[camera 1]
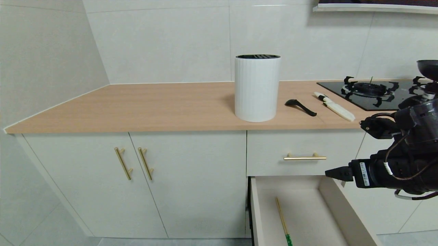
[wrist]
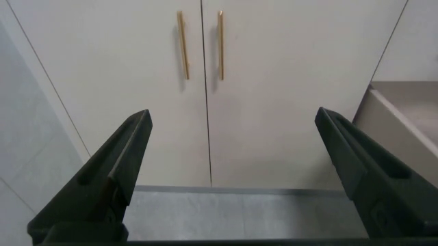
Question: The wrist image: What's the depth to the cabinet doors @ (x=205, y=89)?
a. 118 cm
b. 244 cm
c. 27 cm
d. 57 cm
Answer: d

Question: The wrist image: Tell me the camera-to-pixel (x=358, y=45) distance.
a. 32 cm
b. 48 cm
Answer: b

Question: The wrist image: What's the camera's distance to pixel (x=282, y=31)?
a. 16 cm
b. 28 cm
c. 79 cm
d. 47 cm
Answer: d

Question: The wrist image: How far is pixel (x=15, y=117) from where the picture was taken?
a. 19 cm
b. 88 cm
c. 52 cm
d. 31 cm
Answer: c

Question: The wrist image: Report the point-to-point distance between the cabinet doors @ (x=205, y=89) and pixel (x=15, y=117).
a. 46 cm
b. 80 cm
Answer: a

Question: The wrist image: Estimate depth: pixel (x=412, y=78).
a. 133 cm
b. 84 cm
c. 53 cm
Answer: c

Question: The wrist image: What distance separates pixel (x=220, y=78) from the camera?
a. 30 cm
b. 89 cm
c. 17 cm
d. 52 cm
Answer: d

